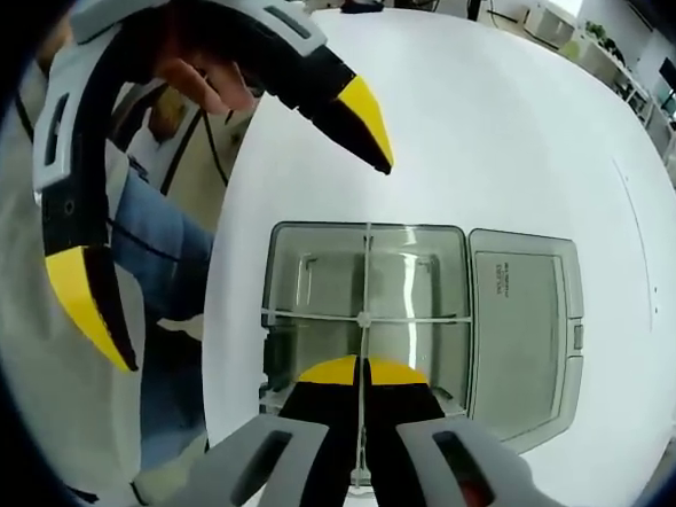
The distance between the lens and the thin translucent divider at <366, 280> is 17.1cm.
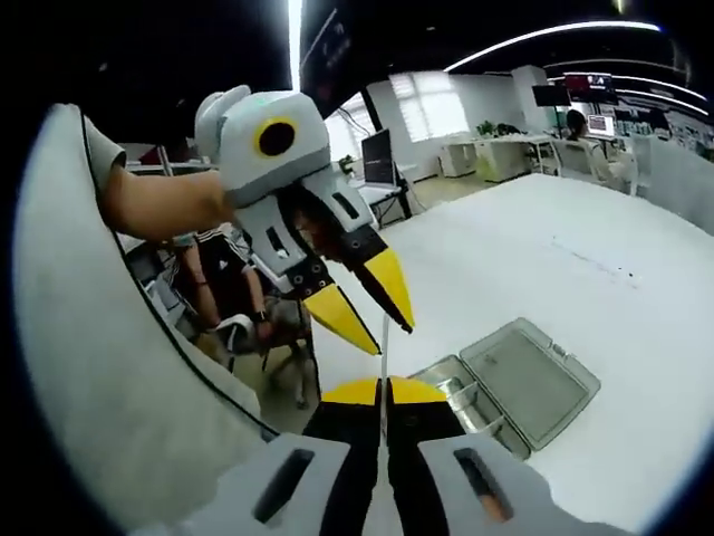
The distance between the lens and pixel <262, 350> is 94.3cm.
